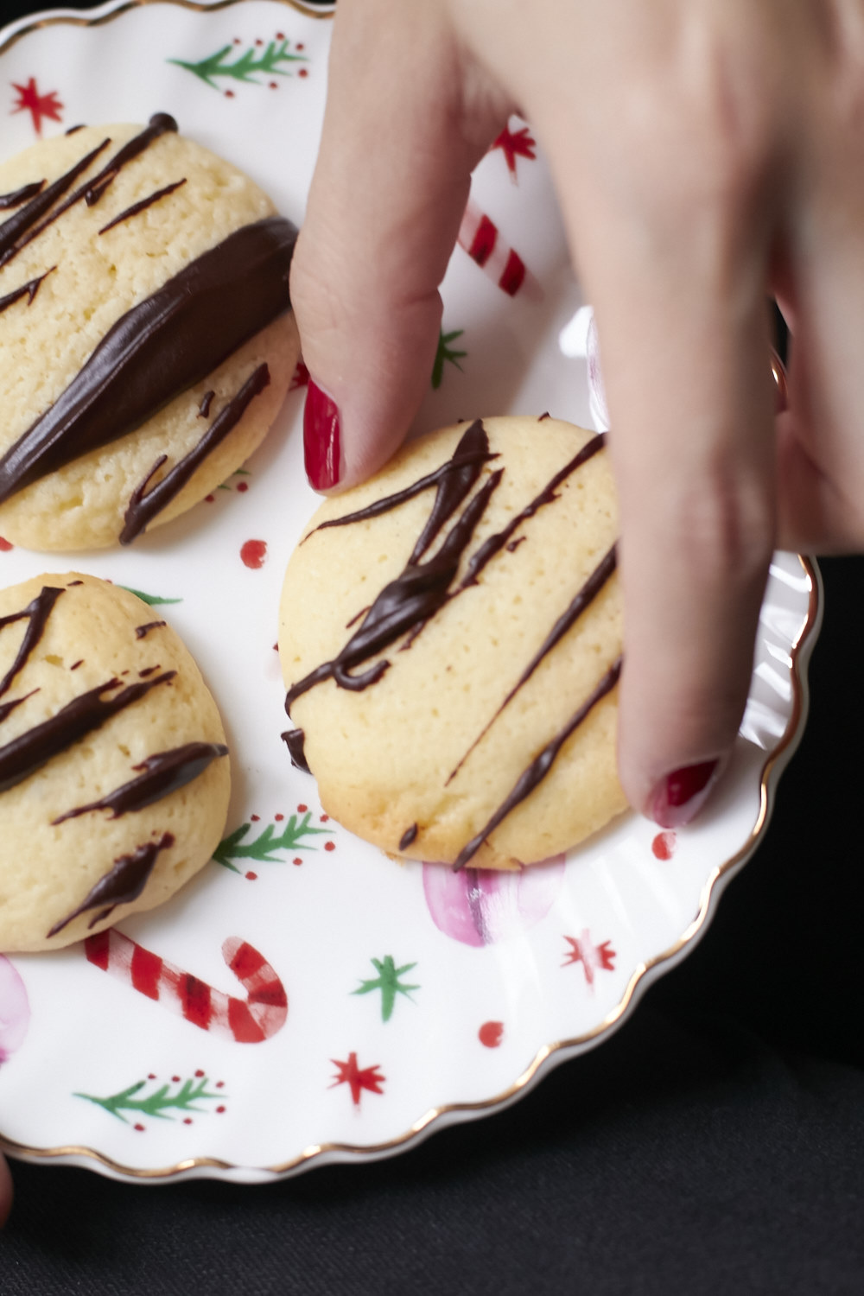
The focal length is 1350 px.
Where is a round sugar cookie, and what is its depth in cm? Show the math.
Pixel: (461, 645)
Endpoints: (441, 860), (485, 420)
Apparent size = √((485 - 441)² + (860 - 420)²) = 442 px
Real size ≈ 6.3 cm
Distance = focal length × real size / apparent size = 1350 × 6.3 / 442 = 19.2 cm
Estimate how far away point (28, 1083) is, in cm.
19.5
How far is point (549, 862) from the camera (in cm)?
20.0
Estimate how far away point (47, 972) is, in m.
0.201
